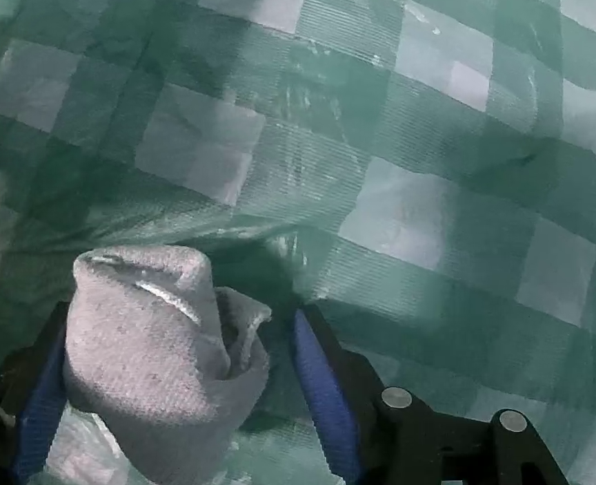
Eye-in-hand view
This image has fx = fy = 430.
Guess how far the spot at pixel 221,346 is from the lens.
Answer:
Somewhere near 9.7 cm.
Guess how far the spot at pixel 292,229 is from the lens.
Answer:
Somewhere near 12.7 cm.
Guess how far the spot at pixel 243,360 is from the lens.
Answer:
Somewhere near 10.4 cm.
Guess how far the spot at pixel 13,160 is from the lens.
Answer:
Somewhere near 12.1 cm.
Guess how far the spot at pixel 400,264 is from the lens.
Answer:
Somewhere near 12.8 cm.
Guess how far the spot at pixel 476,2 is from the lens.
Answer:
Somewhere near 12.9 cm.
